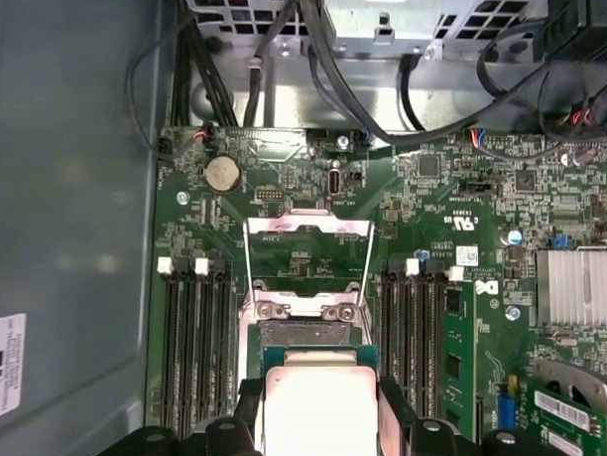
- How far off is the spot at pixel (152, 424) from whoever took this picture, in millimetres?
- Roughly 218 mm.
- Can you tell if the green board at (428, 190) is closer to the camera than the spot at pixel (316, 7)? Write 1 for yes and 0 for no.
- 0
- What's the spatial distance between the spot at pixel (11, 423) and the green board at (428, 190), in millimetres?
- Roughly 219 mm.
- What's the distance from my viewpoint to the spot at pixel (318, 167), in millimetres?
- Roughly 236 mm.
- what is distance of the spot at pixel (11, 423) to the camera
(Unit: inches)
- Roughly 4.7 in.
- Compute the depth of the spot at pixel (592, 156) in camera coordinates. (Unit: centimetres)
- Roughly 23.6 cm.
